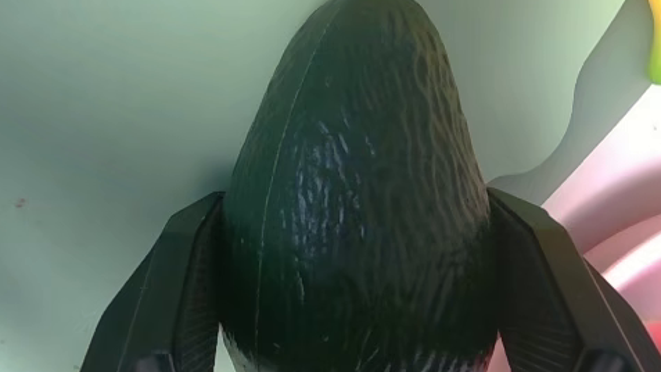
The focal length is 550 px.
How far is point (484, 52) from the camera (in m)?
0.150
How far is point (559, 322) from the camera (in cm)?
8.6
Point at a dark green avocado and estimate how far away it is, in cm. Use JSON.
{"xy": [359, 297], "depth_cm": 9.2}
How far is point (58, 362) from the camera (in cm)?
13.3
